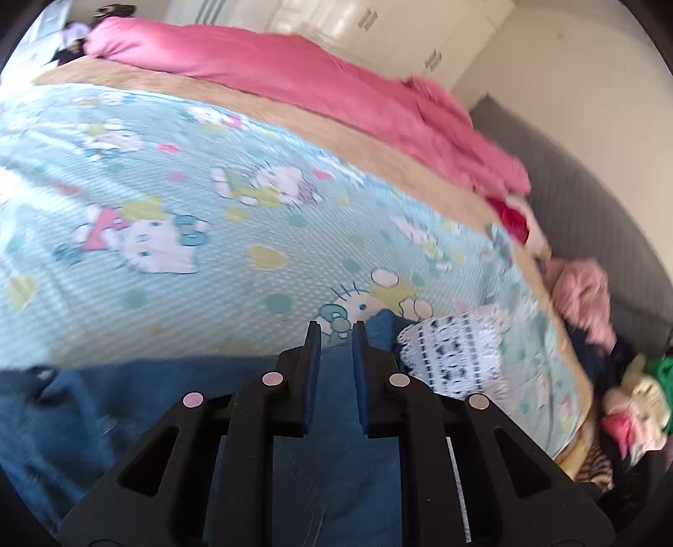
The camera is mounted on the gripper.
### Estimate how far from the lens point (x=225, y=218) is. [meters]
0.220 m

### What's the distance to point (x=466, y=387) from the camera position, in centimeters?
14.4 cm

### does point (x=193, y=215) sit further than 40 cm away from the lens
no

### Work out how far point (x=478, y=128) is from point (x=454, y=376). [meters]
2.040 m

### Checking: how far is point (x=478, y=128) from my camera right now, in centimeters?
153.5 cm

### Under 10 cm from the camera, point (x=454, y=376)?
no

